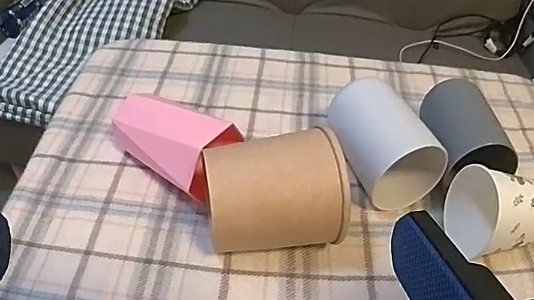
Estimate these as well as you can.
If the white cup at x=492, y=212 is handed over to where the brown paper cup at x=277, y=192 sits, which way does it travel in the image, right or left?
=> left
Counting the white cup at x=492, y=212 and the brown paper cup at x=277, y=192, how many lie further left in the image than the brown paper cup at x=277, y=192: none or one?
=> none
